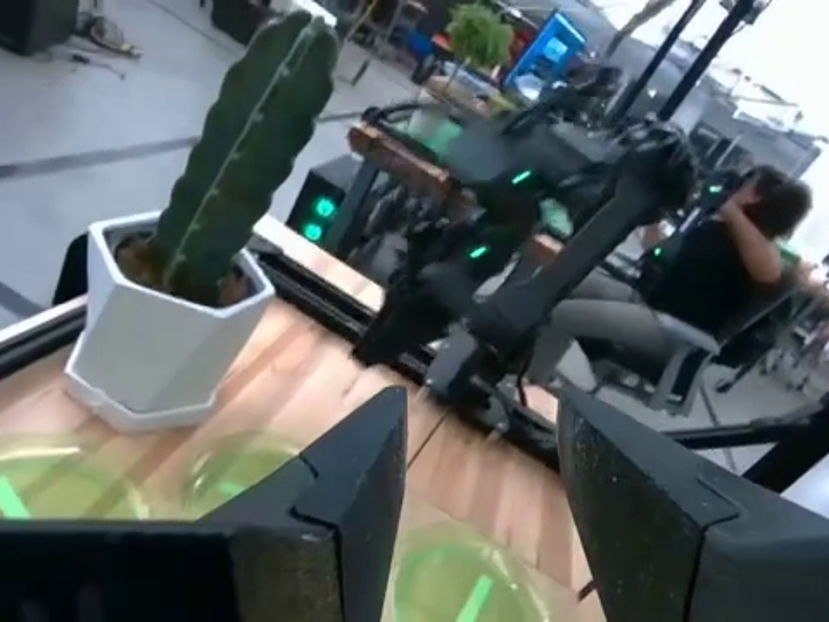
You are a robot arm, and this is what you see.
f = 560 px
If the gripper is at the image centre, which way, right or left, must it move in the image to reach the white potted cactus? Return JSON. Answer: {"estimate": "left"}
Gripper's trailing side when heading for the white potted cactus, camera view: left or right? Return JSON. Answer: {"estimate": "right"}
